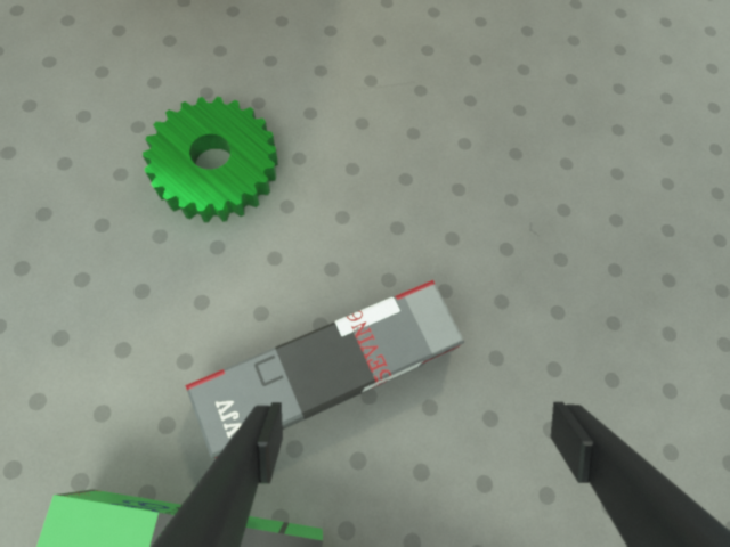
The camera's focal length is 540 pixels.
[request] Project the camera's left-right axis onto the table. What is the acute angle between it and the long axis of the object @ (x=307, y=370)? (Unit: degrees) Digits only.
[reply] 25
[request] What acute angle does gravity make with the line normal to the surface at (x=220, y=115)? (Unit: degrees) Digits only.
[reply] 0
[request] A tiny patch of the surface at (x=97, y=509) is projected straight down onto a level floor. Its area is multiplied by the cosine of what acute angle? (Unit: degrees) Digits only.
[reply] 1
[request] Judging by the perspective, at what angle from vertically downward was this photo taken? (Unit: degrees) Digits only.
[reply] 19
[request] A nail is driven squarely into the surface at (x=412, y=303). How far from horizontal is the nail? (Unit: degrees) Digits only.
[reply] 90
